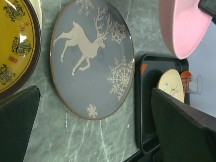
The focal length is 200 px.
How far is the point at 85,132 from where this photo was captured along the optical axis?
0.347 meters

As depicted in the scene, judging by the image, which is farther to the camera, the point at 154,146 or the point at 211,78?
the point at 211,78

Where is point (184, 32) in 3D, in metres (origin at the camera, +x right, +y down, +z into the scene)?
(0.107, -0.068, 0.268)

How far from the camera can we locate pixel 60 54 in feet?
0.928

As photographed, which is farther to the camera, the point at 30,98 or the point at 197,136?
the point at 30,98

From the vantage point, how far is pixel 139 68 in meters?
0.440

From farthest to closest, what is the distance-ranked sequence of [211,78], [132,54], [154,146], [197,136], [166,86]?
[211,78] > [166,86] > [154,146] > [132,54] > [197,136]

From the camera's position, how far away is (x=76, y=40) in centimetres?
31.0

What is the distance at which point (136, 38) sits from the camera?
1.539 feet

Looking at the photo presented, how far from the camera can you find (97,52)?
352mm

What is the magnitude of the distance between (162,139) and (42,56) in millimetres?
211

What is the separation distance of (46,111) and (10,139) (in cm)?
18.6

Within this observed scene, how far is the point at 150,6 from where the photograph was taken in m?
0.523

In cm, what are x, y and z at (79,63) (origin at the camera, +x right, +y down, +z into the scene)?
(-4.7, -2.9, 31.9)

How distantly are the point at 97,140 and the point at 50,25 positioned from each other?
0.732 feet

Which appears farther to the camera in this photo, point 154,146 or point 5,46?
point 154,146

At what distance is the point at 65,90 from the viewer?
0.954 ft

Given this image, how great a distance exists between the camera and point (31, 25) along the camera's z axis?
23.8 centimetres

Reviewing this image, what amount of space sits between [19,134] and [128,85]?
0.309 m

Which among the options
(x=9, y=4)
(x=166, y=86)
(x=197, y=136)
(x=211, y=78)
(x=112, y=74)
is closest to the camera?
(x=197, y=136)

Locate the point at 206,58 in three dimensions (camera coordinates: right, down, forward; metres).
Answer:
(0.384, -0.089, 0.762)

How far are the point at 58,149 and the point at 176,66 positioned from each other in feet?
1.663

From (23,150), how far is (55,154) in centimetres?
19.3
